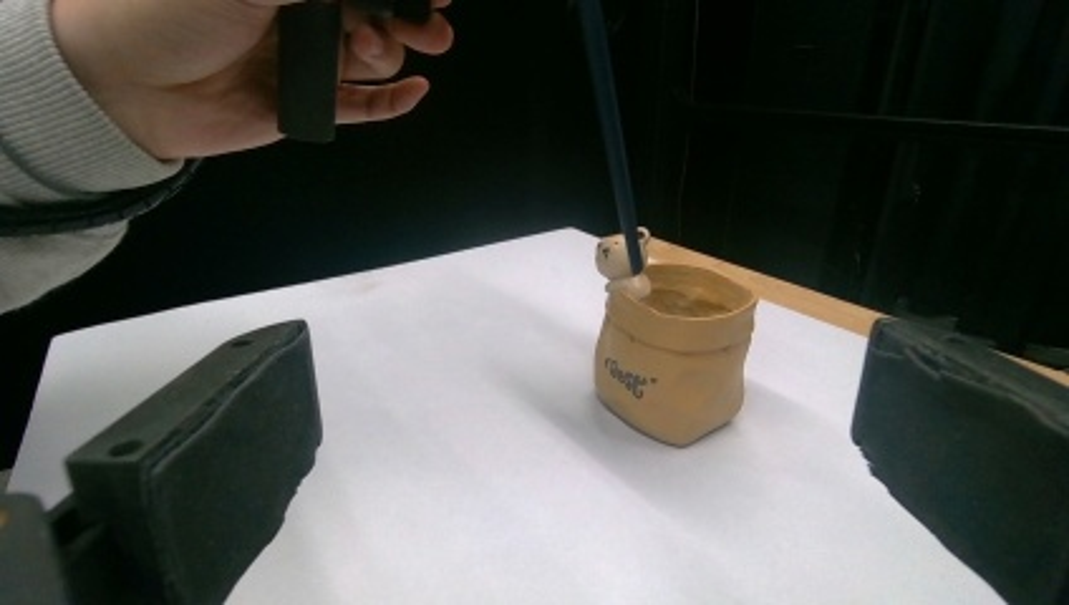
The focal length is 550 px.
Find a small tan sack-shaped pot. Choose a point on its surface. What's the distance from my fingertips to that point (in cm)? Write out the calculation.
Where the fingertips would meet: pixel (576, 334), depth ~ 11.2 cm
Small tan sack-shaped pot: pixel (674, 341), depth ~ 26.5 cm
Ahead = object depth - fingertip depth = 26.5 - 11.2 = 15.3 cm
Right of the fingertips ~ 5.9 cm
Down from the fingertips ~ 1.3 cm
Distance = sqrt(ahead**2 + right**2 + down**2) = sqrt(15.3**2 + 5.9**2 + 1.3**2) = 16.4 cm
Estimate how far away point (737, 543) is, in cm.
23.2
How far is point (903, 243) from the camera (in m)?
1.380
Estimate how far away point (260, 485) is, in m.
0.072
